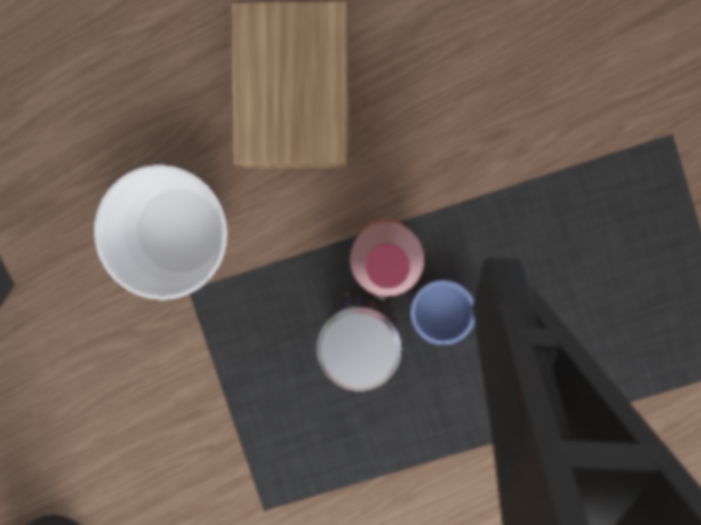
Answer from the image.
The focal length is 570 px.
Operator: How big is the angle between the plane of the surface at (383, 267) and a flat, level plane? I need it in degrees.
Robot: 0
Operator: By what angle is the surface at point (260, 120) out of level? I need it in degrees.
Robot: 0
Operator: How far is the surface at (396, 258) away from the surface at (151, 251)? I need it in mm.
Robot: 295
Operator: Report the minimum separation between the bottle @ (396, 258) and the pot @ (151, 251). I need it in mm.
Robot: 117
